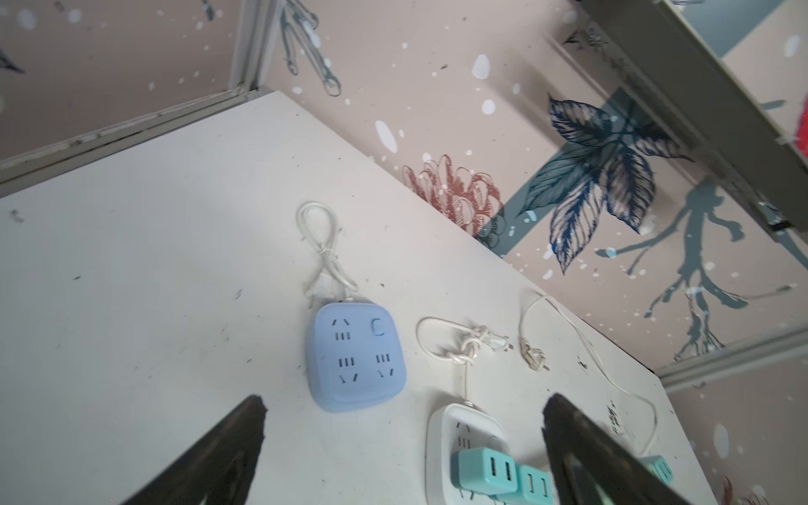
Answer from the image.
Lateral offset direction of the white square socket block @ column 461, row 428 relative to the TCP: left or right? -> Right, that's it.
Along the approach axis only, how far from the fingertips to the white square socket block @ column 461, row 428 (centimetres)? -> Still 12.6cm.
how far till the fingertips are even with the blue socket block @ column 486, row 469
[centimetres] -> I'd say 7.4cm.
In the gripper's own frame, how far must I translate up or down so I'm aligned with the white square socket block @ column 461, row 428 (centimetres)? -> Go 21.0cm down.
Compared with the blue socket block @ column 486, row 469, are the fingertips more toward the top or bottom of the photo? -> The fingertips are closer to the top edge than the blue socket block @ column 486, row 469.
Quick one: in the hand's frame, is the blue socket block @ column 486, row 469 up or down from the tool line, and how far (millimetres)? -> The gripper should go 179mm down.
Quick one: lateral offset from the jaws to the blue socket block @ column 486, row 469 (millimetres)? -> Approximately 74mm to the right.
